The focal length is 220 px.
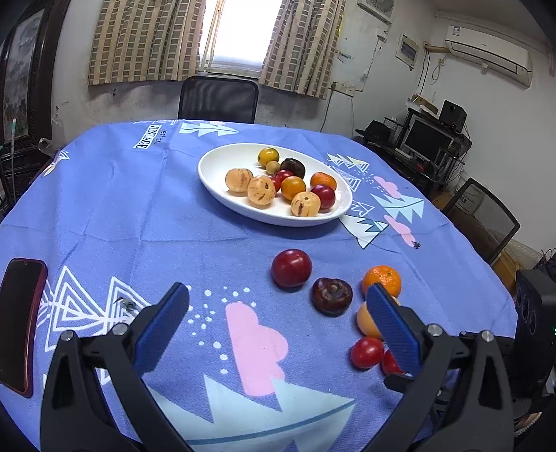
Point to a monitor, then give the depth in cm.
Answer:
(428, 139), 137.7 cm

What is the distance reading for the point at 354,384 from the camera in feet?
0.476

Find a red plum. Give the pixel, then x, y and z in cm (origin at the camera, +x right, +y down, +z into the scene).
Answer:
(291, 268), at (1.3, 4.0, 20.5)

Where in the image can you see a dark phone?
(17,322)

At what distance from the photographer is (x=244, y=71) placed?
1115 millimetres

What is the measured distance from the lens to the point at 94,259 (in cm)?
16.8

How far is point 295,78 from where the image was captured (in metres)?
1.103

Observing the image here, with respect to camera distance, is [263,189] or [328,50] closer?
[263,189]

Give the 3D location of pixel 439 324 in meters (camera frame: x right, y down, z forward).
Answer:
(0.213, 0.131, 0.207)

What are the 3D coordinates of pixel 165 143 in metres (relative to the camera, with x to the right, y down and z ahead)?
(-0.250, -0.181, 0.415)

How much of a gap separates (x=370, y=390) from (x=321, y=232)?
21.5cm

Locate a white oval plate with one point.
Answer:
(216, 166)

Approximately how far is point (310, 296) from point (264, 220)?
0.347 feet

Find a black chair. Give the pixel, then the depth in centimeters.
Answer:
[218, 98], 99.7 centimeters

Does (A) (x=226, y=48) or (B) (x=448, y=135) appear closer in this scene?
(A) (x=226, y=48)

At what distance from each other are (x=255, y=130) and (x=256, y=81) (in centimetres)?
86.8

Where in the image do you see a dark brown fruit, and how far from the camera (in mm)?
(332, 296), 200 mm

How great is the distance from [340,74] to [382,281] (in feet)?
5.321

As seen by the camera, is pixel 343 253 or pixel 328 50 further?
pixel 328 50

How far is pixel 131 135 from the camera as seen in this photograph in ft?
1.385

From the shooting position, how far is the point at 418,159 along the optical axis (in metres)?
1.499

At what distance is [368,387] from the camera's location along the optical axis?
143 mm

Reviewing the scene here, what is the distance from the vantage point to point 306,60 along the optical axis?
1.012 m
